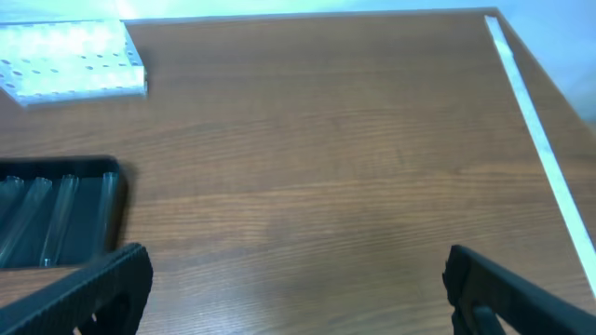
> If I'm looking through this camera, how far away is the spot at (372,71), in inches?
19
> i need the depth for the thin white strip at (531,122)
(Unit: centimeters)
45
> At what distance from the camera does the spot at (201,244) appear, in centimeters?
33
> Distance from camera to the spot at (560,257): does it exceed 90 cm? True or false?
False
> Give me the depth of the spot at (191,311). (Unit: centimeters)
30
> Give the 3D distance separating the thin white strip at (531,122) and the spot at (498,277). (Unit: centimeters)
50
